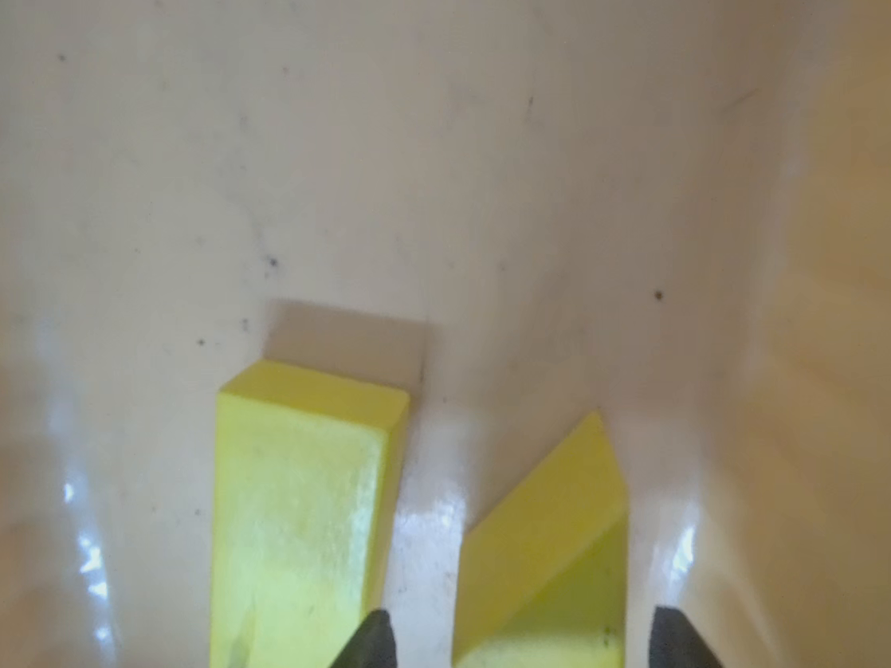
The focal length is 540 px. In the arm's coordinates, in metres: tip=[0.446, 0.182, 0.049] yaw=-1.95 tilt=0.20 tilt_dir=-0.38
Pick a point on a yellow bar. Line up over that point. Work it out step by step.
Yellow bar: pixel (292, 523)
Where the gripper would land: (526, 631)
Offset right in the image ≈ -0.043 m
Offset up in the image ≈ 0.018 m
Image right, in the arm's axes = (cos(yaw), sin(yaw)) = (cos(-1.95), sin(-1.95)) = (-0.370, -0.929)
Image up, in the arm's axes = (-sin(yaw), cos(yaw)) = (0.929, -0.370)
Move = offset right · image right + offset up · image up = -0.043 · (-0.370, -0.929) + 0.018 · (0.929, -0.370) = (0.033, 0.033) m
New position = tip + move = (0.446, 0.182) + (0.033, 0.033) = (0.479, 0.215) m
Length of the move = √(0.033² + 0.033²) = 0.047 m
Lined up before the move (within 0.02 m)? 0.047 ≥ 0.02, so no
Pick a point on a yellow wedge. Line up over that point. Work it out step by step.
Yellow wedge: pixel (551, 567)
Where the gripper would land: (526, 631)
Offset right in the image ≈ 0.003 m
Offset up in the image ≈ 0.019 m
Image right, in the arm's axes = (cos(yaw), sin(yaw)) = (cos(-1.95), sin(-1.95)) = (-0.370, -0.929)
Image up, in the arm's axes = (-sin(yaw), cos(yaw)) = (0.929, -0.370)
Move = offset right · image right + offset up · image up = 0.003 · (-0.370, -0.929) + 0.019 · (0.929, -0.370) = (0.017, -0.010) m
New position = tip + move = (0.446, 0.182) + (0.017, -0.010) = (0.463, 0.172) m
Length of the move = √(0.017² + (-0.010)²) = 0.01972 m
Lined up before the move (within 0.02 m)? 0.01972 < 0.02, so yes
